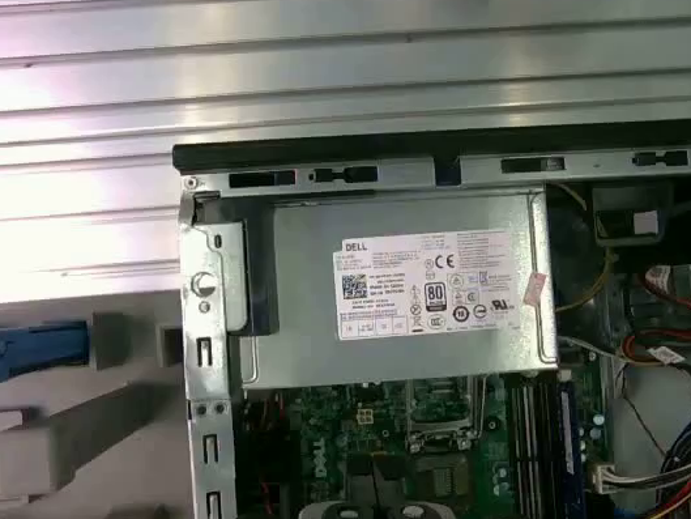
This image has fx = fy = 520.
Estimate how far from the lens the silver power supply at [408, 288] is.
approx. 220 millimeters
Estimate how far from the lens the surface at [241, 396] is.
approx. 213 millimeters
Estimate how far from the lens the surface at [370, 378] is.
approx. 217 millimeters
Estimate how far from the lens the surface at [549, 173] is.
approx. 217 millimeters
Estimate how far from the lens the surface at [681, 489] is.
approx. 309 millimeters
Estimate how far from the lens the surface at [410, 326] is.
approx. 219 millimeters
